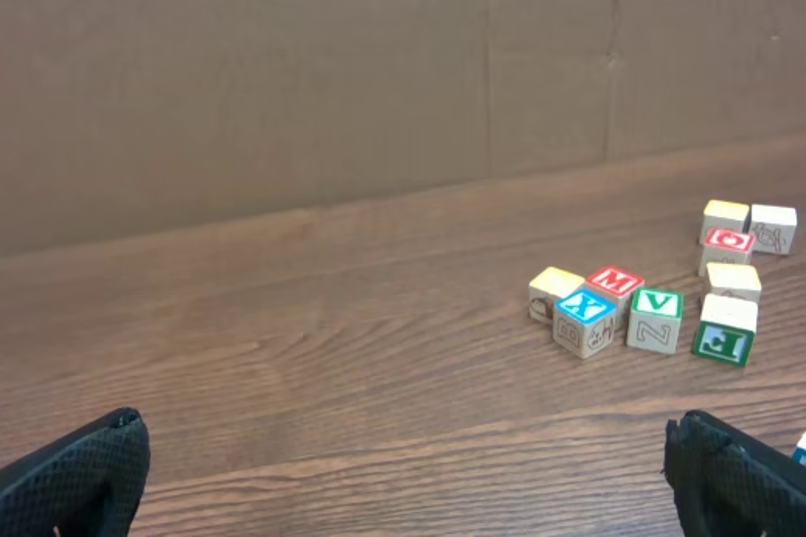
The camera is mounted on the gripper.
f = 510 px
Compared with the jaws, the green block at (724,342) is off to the right.
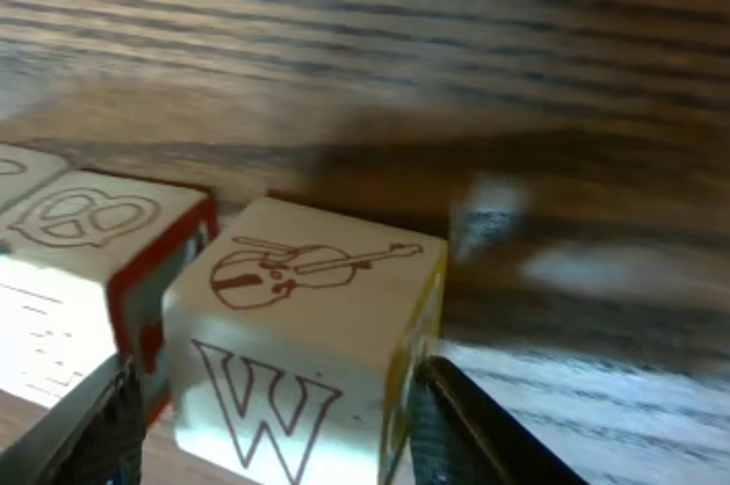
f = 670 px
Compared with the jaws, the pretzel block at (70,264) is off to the left.
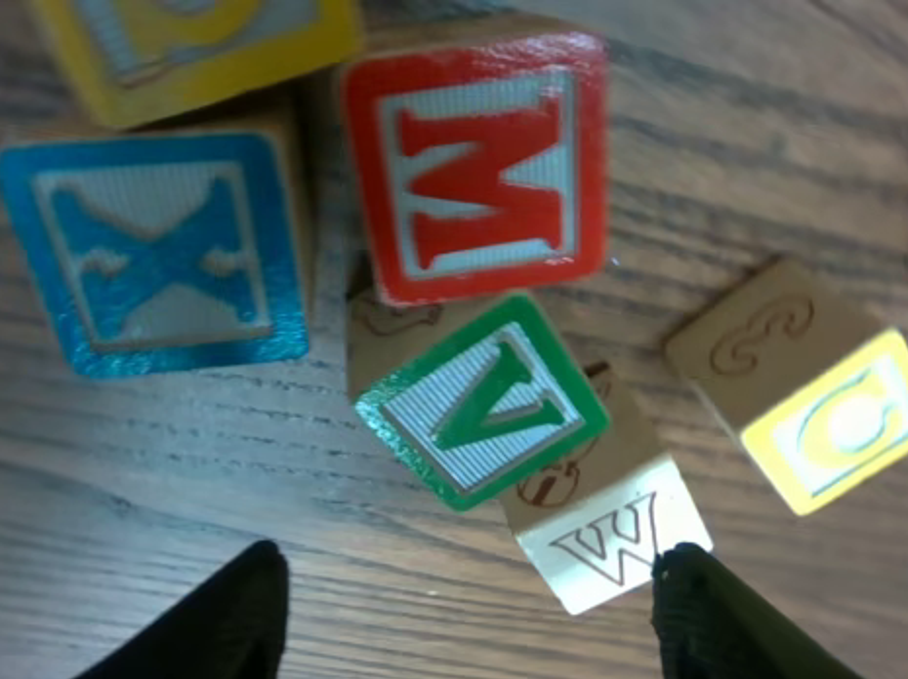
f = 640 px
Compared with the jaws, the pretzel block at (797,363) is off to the right.
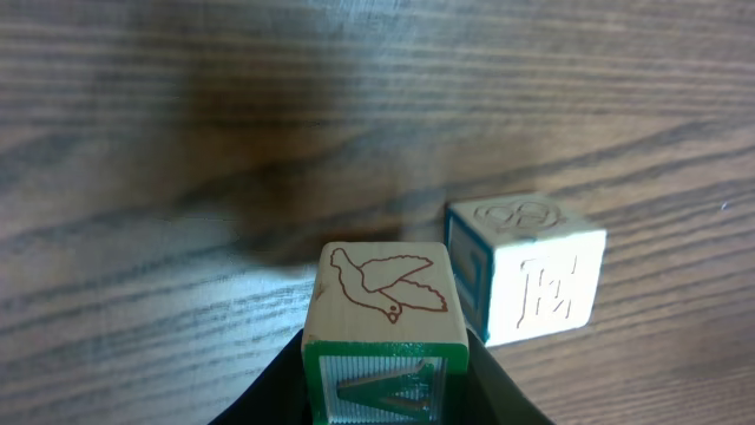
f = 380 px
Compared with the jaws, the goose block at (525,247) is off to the right.
